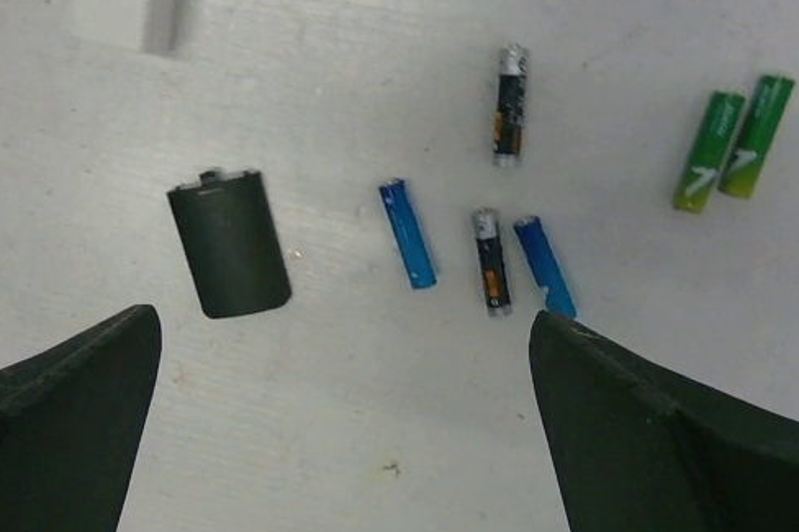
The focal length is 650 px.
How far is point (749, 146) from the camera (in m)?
0.22
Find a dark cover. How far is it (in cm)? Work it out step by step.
Position in the image: (228, 243)
Edges: (211, 171), (249, 314)
Size in the image = √((249 - 211)² + (314 - 171)²) = 148 px
True size ≈ 6.0 cm
Distance from the camera = focal length · true size / size in the image = 650 · 6.0 / 148 = 26.4 cm
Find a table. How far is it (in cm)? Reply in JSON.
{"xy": [326, 45], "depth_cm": 23.7}
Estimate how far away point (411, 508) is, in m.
0.29
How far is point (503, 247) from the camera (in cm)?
25.2
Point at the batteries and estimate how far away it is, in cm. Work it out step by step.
Position in the image: (488, 262)
Edges: (483, 210), (499, 314)
Size in the image = √((499 - 483)² + (314 - 210)²) = 105 px
True size ≈ 4.2 cm
Distance from the camera = focal length · true size / size in the image = 650 · 4.2 / 105 = 26.0 cm
